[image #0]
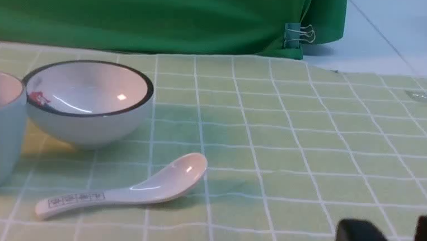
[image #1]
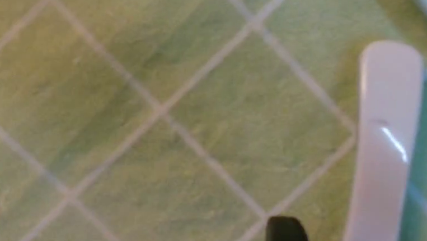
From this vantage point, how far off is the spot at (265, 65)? 14.6 centimeters
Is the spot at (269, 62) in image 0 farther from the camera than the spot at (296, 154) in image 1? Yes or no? yes
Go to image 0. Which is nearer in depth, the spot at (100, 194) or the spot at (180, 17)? the spot at (100, 194)
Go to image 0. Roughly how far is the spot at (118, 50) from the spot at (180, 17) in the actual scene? 8.8 centimeters
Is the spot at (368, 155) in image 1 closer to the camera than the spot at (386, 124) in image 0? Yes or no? yes
